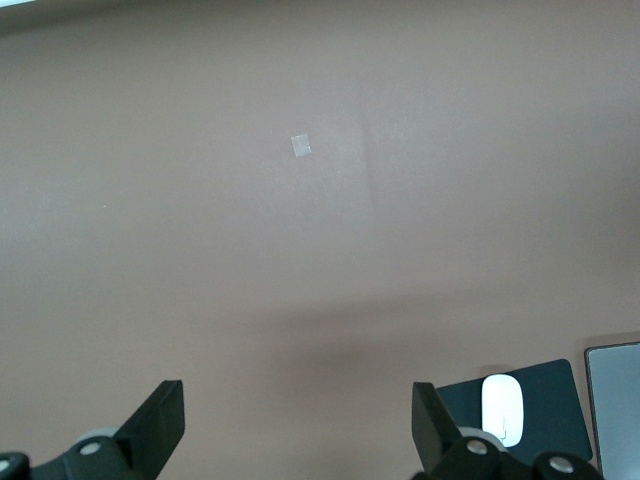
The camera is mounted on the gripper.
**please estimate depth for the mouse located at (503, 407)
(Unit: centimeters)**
56.0 cm

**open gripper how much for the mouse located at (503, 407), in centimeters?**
5.7 cm

